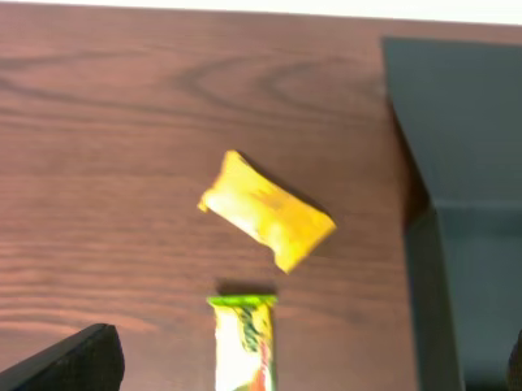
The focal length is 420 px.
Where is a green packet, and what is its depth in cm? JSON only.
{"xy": [245, 378], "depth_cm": 33.2}
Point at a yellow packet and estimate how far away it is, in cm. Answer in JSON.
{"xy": [259, 207], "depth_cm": 37.0}
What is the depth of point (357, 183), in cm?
42.7
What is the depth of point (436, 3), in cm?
51.6
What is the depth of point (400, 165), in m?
0.44
